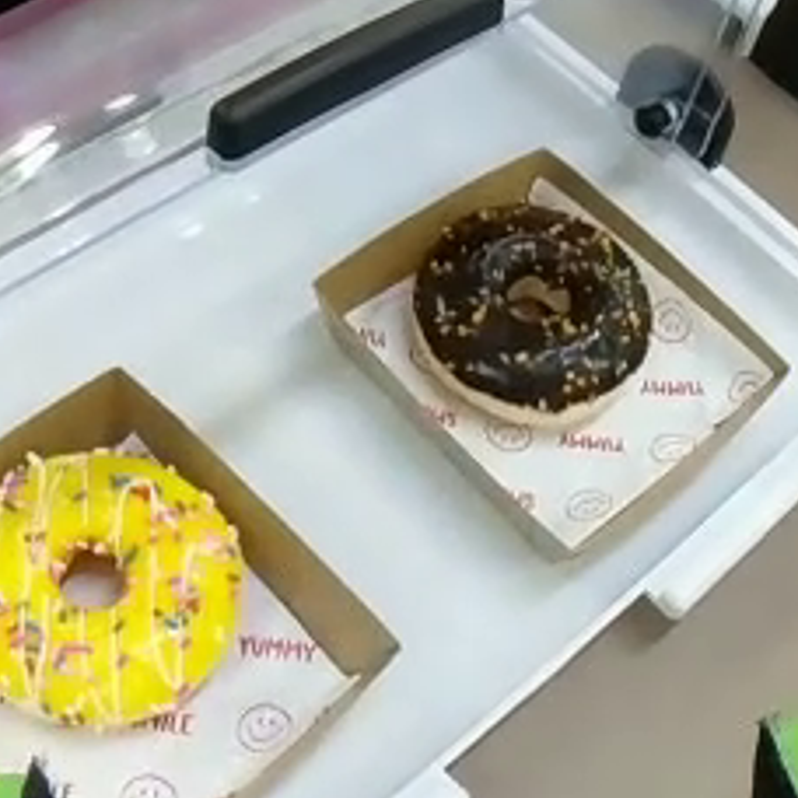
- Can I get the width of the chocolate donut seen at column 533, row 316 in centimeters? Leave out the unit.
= 9.1
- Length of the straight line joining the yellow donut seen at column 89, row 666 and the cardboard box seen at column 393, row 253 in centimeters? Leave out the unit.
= 20.7
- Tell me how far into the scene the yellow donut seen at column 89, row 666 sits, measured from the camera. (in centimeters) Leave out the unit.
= 37.9
